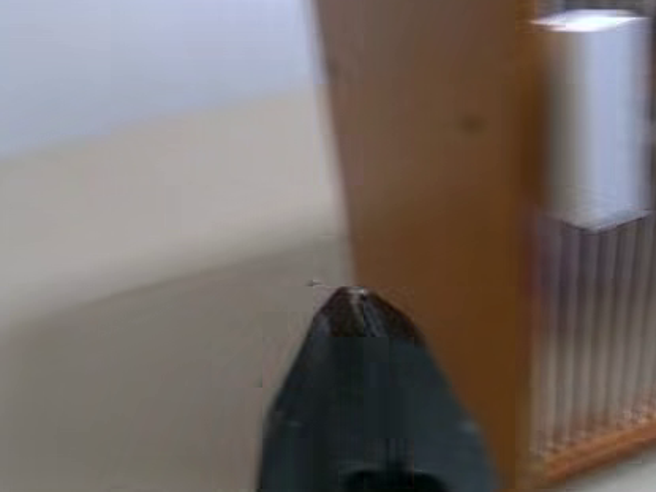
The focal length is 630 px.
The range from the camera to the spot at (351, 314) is 0.092 metres.
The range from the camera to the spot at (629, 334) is 0.192 metres.
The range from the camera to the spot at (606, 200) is 0.146 metres.
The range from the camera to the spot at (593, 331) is 0.186 metres.
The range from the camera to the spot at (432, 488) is 0.068 metres.
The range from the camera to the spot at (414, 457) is 0.069 metres.
